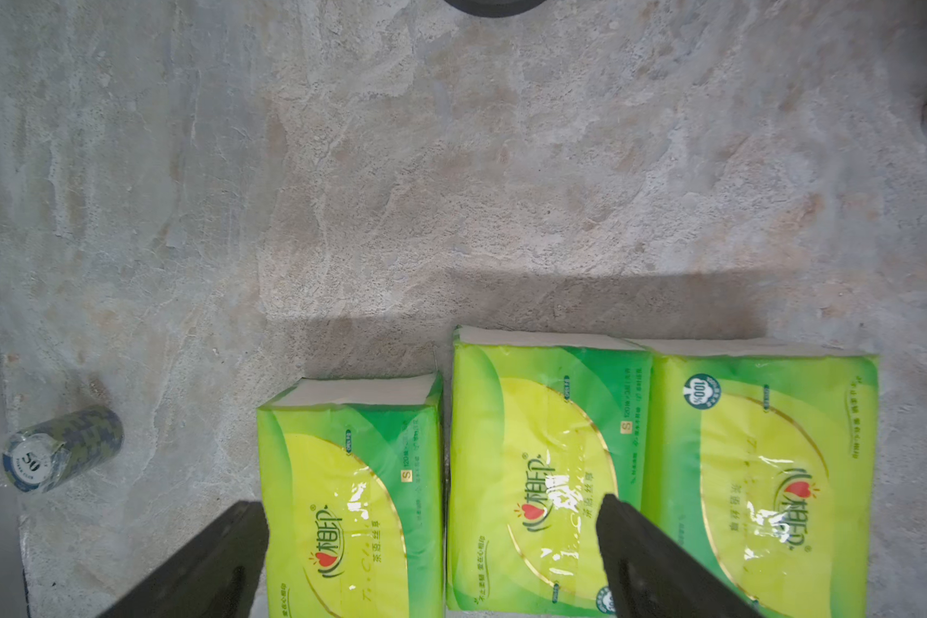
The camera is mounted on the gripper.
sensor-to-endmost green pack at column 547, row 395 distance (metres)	0.175
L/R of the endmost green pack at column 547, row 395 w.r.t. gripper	right
